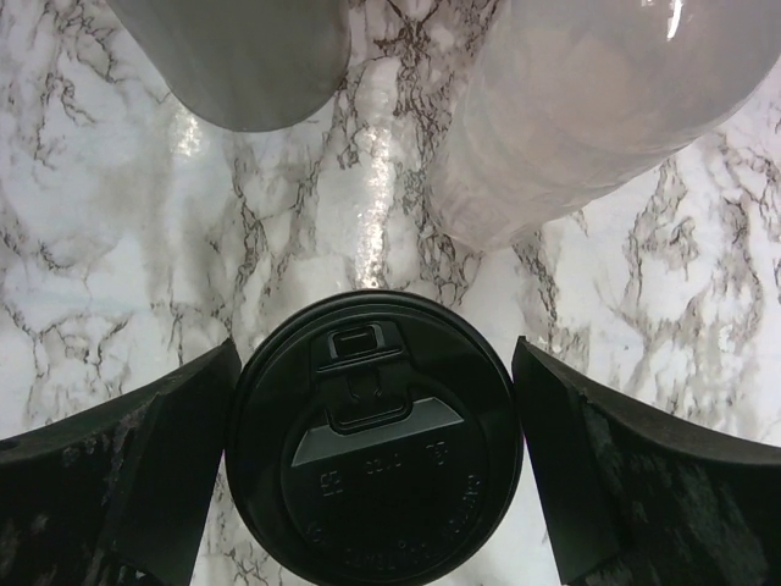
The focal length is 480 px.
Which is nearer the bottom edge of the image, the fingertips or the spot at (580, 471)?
The spot at (580, 471) is nearer the bottom of the image than the fingertips.
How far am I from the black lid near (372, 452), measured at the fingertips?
Around 3.0 cm to the black lid near (372, 452).
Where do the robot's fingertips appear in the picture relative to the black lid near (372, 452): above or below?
In the picture, the robot's fingertips are above the black lid near (372, 452).
